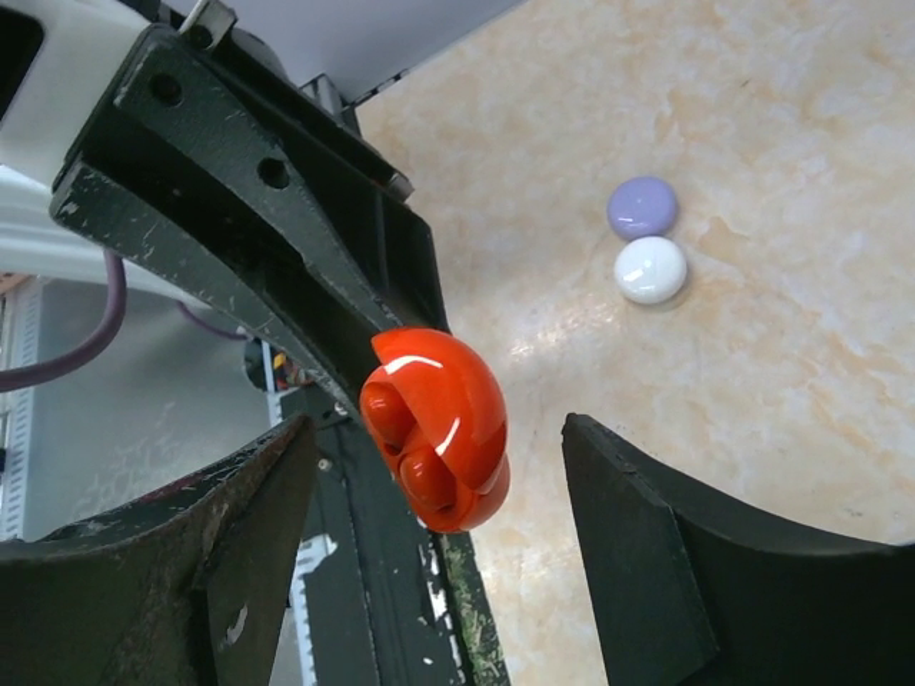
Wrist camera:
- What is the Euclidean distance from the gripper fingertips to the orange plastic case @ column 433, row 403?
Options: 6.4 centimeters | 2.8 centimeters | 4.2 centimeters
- 2.8 centimeters
